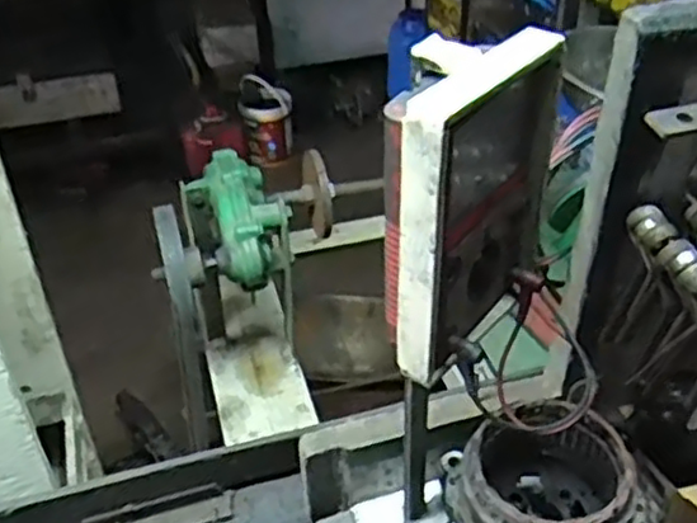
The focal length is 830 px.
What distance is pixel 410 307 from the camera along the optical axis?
0.46 meters

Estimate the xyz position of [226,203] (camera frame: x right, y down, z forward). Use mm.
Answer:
(-122, -58, 859)

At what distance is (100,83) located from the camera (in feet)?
8.80

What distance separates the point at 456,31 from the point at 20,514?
4.111 ft

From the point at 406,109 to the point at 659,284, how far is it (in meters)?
0.27

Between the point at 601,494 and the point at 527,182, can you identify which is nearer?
the point at 527,182

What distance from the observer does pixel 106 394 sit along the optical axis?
1969 mm

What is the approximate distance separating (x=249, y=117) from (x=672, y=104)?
2.33 meters

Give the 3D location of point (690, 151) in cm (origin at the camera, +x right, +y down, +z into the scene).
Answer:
(22.8, -7.4, 54.1)

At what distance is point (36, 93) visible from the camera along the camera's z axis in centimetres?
260.4

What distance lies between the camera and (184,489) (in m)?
0.73

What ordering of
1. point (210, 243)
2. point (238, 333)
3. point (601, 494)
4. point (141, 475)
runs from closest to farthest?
1. point (601, 494)
2. point (141, 475)
3. point (210, 243)
4. point (238, 333)

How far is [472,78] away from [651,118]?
0.15 m

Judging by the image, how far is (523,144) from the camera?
47.9 centimetres

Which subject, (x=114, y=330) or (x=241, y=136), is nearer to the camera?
(x=114, y=330)

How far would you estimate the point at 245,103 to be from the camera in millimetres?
2761

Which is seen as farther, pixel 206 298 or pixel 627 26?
pixel 206 298

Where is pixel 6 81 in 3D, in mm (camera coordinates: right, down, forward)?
(-1003, -530, 2565)

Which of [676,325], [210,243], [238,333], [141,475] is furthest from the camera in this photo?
[238,333]

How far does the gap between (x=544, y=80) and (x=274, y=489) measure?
46.0 centimetres

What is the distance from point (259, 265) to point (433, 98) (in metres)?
0.48

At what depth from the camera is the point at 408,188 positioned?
41.0 cm

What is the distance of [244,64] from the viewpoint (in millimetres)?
2793
